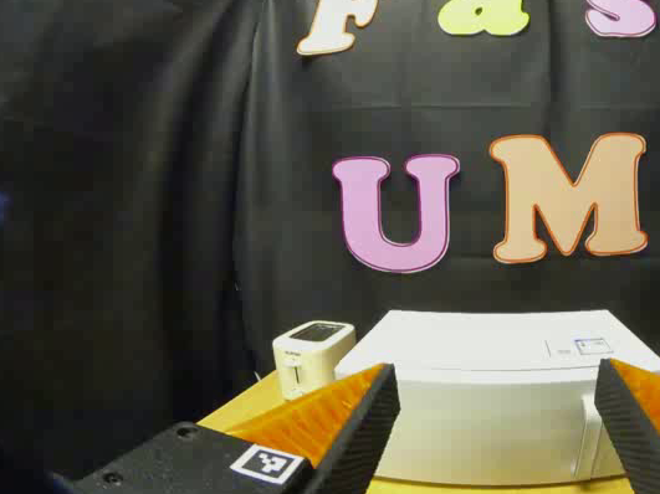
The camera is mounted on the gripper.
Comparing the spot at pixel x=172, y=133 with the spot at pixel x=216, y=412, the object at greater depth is the spot at pixel x=172, y=133.
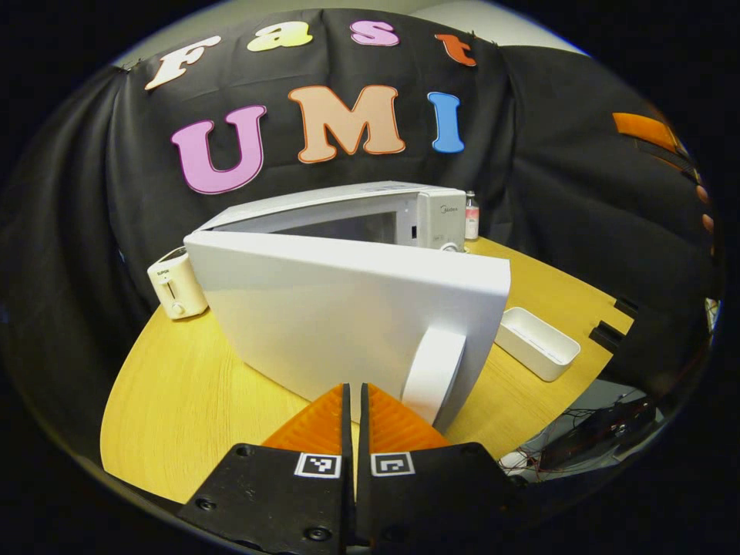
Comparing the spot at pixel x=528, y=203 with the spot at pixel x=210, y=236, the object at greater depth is the spot at pixel x=528, y=203.
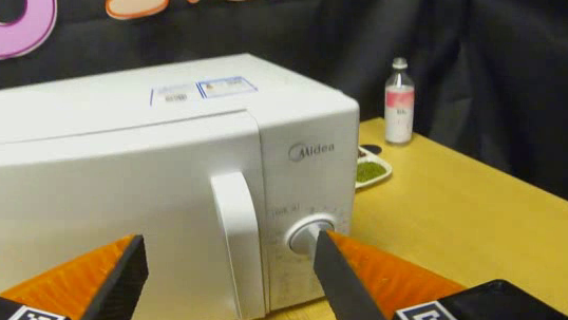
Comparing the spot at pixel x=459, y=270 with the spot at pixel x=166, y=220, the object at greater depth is the spot at pixel x=459, y=270.
